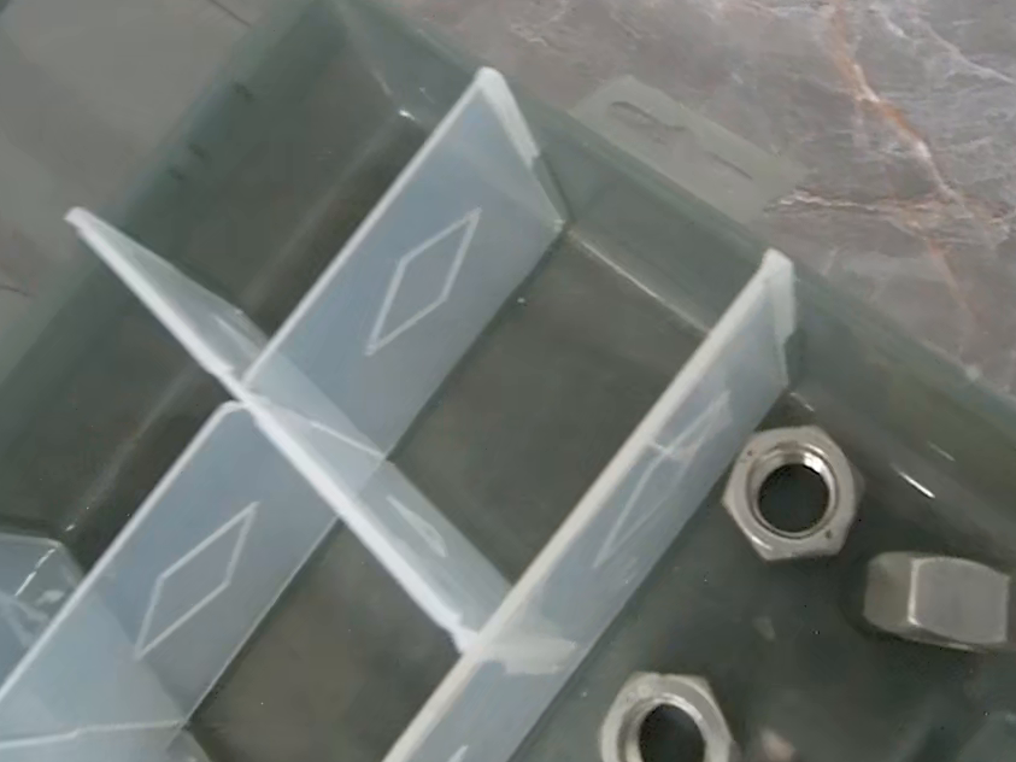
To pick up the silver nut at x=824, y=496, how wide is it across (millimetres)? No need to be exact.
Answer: The width of the silver nut at x=824, y=496 is 27 mm.
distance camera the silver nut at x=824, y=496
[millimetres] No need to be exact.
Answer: The camera is separated from the silver nut at x=824, y=496 by 163 mm.
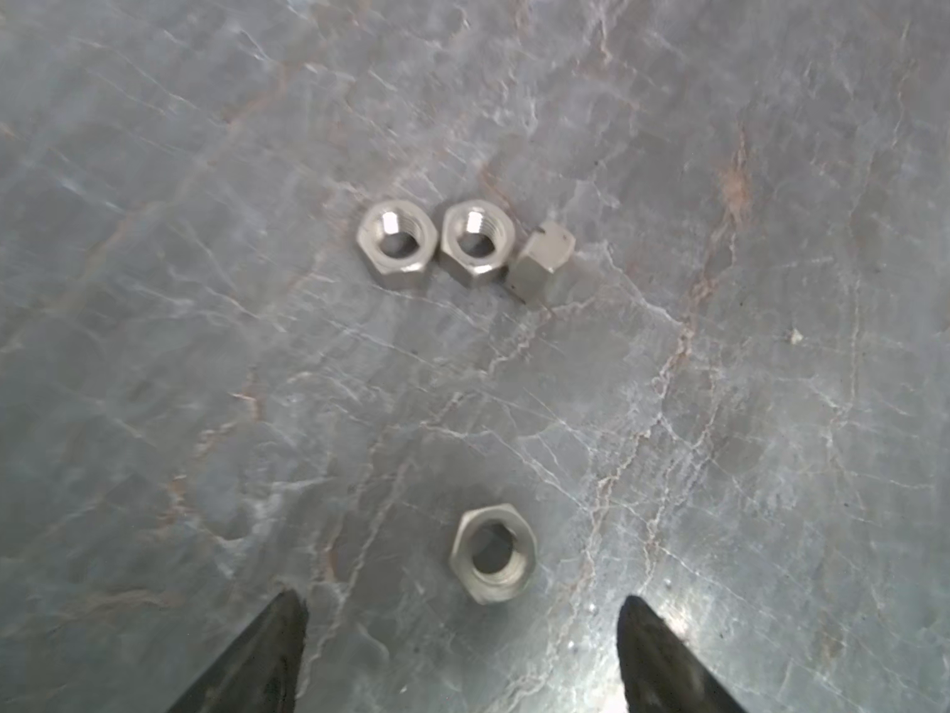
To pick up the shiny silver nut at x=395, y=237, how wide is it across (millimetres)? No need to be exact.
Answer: The width of the shiny silver nut at x=395, y=237 is 24 mm.
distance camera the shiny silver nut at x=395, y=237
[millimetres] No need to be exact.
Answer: The camera is separated from the shiny silver nut at x=395, y=237 by 141 mm.
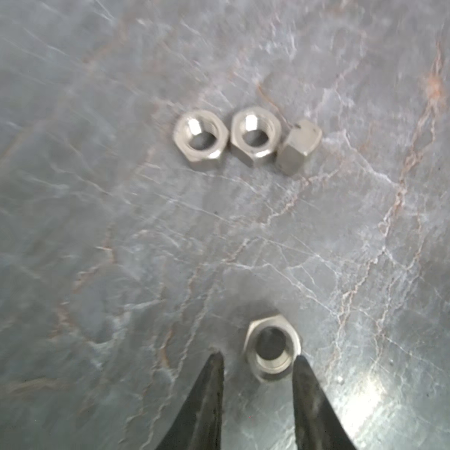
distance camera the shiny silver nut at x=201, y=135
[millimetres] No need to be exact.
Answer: The camera is separated from the shiny silver nut at x=201, y=135 by 125 mm.
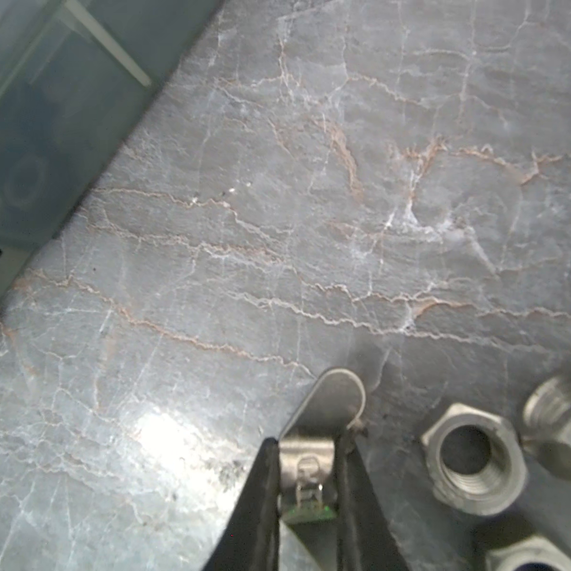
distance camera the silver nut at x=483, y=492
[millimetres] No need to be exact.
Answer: The camera is separated from the silver nut at x=483, y=492 by 90 mm.
